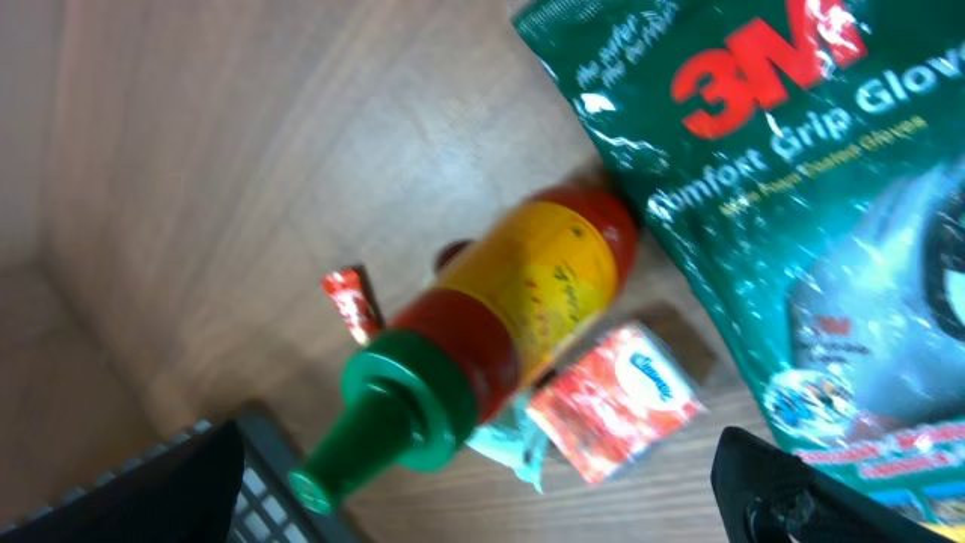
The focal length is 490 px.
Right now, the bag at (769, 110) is 16 cm from the gripper tips.
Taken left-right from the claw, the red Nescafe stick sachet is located 10 cm left.
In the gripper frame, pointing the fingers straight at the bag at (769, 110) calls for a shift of 10 cm right and 5 cm up.
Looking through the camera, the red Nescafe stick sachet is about 35 cm away.
